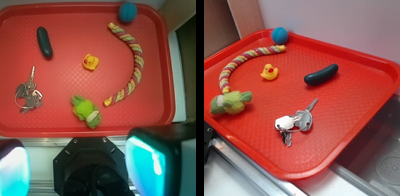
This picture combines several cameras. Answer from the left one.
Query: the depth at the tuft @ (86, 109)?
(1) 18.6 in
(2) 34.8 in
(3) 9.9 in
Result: 3
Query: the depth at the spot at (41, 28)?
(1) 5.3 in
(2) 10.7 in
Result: 2
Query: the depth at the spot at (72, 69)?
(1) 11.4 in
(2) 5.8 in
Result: 1
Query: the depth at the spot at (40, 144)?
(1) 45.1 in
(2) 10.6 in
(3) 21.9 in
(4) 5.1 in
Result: 2
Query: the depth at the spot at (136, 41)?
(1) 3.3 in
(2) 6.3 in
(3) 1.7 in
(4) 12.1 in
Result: 4
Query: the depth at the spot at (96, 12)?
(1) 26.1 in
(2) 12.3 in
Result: 2
